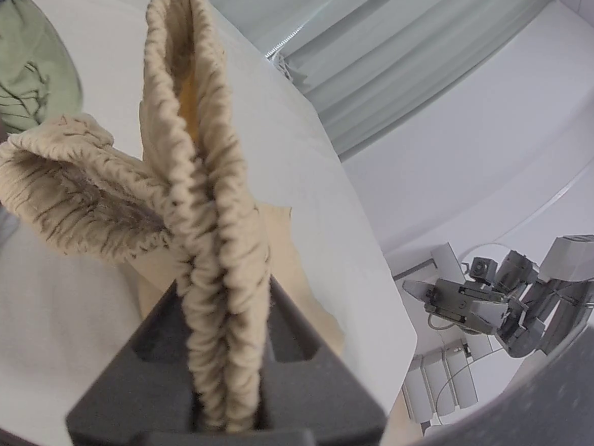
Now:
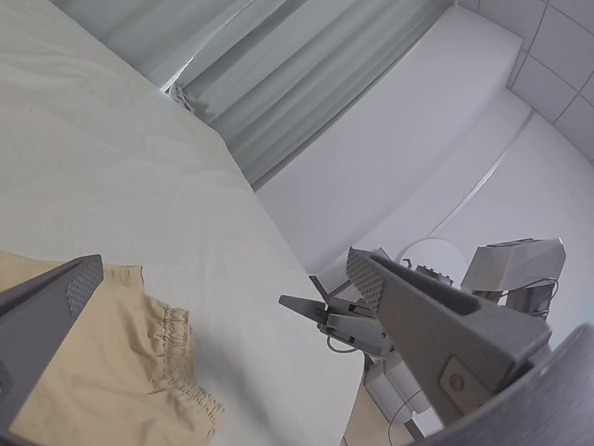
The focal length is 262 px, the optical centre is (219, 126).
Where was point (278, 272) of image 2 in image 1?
[365, 241]
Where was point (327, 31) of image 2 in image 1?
[430, 14]
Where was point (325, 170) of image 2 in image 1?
[409, 155]
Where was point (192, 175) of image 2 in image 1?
[301, 140]
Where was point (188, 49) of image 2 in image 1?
[296, 21]
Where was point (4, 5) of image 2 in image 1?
out of view
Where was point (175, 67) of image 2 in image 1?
[282, 37]
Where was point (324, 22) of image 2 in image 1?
[428, 4]
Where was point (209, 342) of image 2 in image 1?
[326, 282]
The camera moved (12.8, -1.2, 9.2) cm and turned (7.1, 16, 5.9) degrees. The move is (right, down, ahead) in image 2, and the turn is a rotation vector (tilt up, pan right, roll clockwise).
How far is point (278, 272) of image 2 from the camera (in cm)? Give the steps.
In image 1: (365, 241)
Lens distortion: too large to triangulate
Depth ≈ 78.3 cm
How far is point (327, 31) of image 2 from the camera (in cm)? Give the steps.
In image 1: (430, 14)
Lens distortion: too large to triangulate
Depth ≈ 153.3 cm
